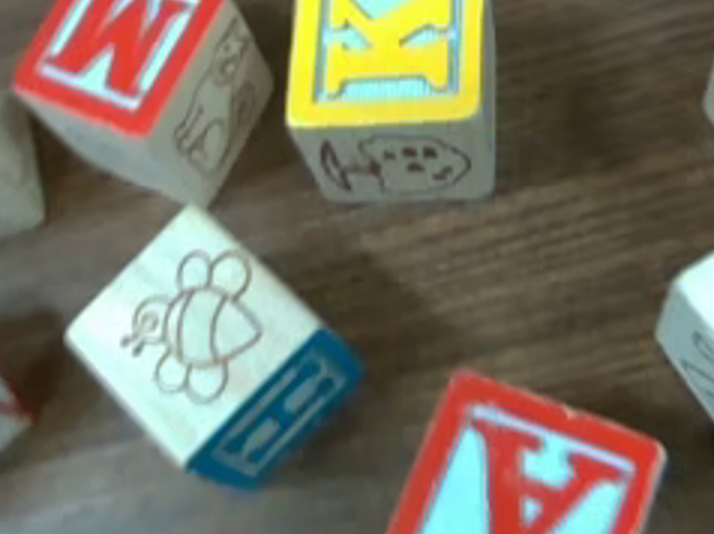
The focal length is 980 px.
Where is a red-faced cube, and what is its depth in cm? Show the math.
Pixel: (139, 73)
Edge pixels: (49, 16), (253, 124)
Apparent span = √((253 − 49)² + (124 − 16)²) = 231 px
Actual span ≈ 4.1 cm
Depth = focal length × actual span / apparent span = 980 × 4.1 / 231 = 17.4 cm
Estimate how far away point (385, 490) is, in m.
0.163
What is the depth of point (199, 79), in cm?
16.4
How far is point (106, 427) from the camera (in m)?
0.179
